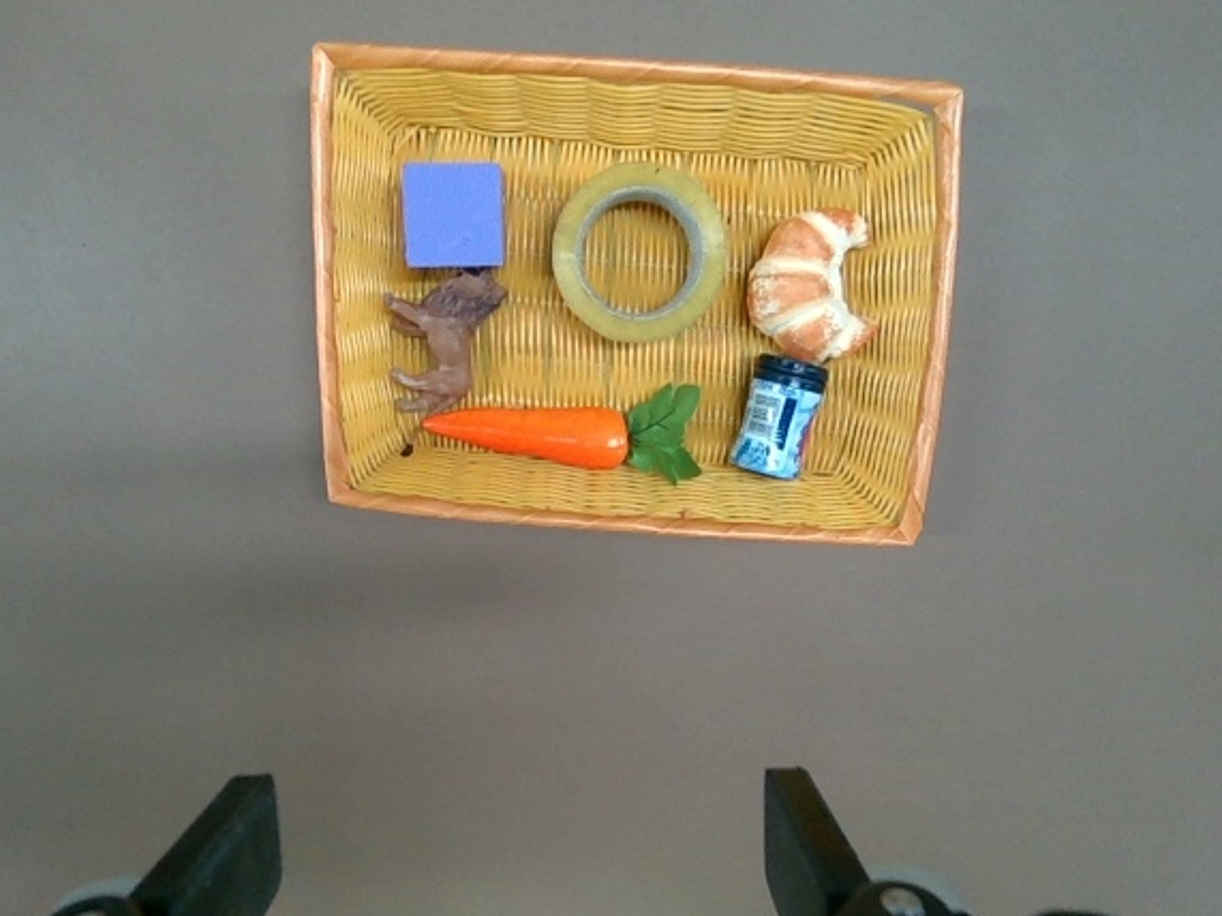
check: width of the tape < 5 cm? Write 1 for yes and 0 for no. 0
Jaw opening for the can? The estimated width of the can is 4 cm.
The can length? A ruler laid along the can would read about 8 cm.
